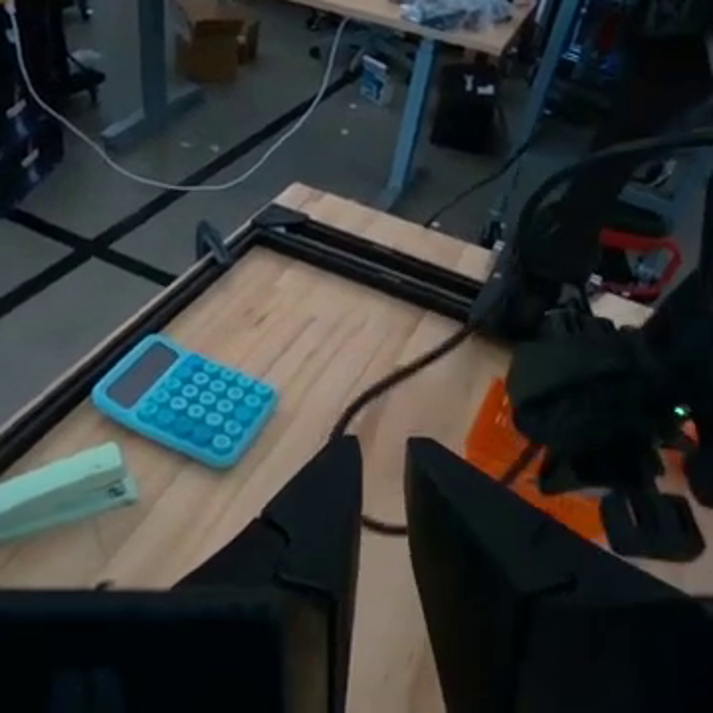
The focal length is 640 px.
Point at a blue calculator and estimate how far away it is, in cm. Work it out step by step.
Location: (173, 395)
Edge pixels: (113, 368), (257, 433)
Size in pixels = sqrt((257 - 113)**2 + (433 - 368)**2) = 158 px
True size ~ 15.9 cm
Depth = focal length * true size / size in pixels = 640 * 15.9 / 158 = 64.4 cm
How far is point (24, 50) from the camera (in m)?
2.19
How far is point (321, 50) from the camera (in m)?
4.07
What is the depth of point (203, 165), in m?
2.80
